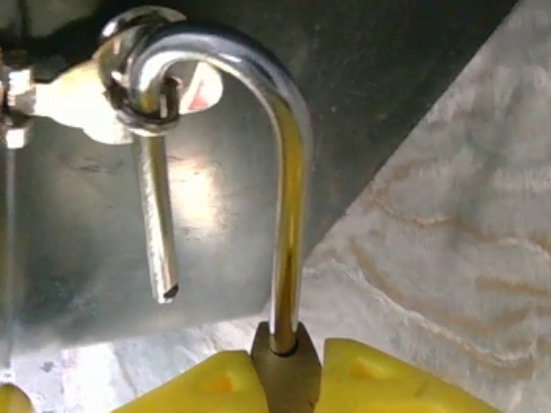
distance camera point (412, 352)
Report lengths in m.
0.124 m
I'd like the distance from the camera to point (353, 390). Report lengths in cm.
7.9 cm
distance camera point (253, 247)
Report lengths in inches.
5.5 in
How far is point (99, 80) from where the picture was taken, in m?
0.070 m
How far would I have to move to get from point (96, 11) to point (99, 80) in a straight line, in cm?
0.8 cm
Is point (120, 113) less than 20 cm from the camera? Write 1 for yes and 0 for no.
1
